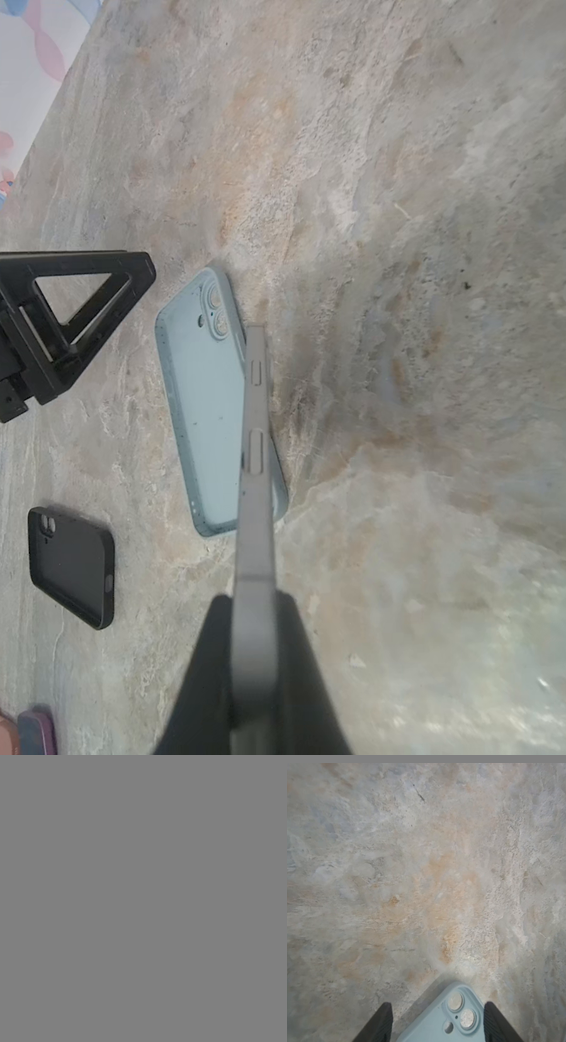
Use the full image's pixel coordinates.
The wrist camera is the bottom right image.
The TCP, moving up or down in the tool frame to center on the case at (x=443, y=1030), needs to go five centimetres down.
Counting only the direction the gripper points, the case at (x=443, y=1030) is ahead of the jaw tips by two centimetres.
